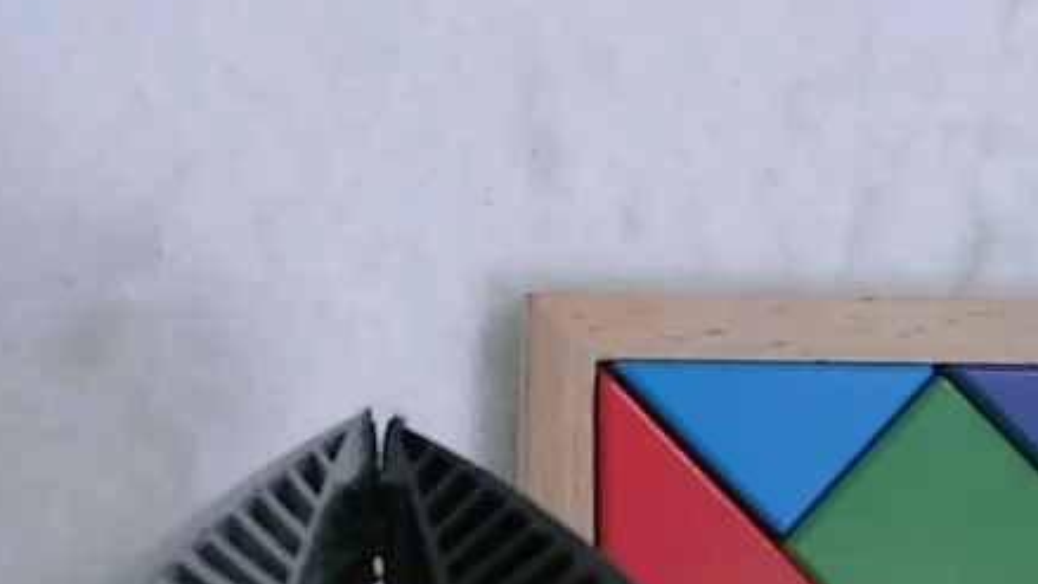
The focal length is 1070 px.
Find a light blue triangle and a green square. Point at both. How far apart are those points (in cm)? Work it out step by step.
Light blue triangle: at (776, 426), depth ≈ 15.0 cm
Green square: at (944, 544), depth ≈ 14.9 cm
Gap across the image ≈ 2.8 cm
Depth gap = 15.0 − 14.9 = 0.1 cm
Total distance = √(gap across the image² + depth gap²) = √(2.8² + 0.1²) = 2.8 cm
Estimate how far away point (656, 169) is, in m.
0.163
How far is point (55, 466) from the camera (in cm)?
15.2
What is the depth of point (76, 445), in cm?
15.2
